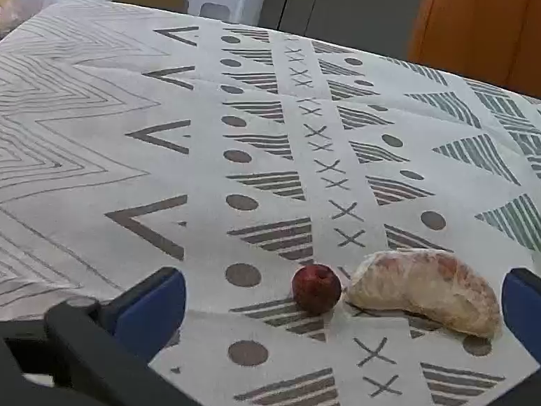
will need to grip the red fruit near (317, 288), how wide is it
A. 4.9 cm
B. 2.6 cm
B
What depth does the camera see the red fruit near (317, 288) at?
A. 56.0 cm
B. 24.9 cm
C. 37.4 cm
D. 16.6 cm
B
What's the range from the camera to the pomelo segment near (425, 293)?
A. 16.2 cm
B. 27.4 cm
B
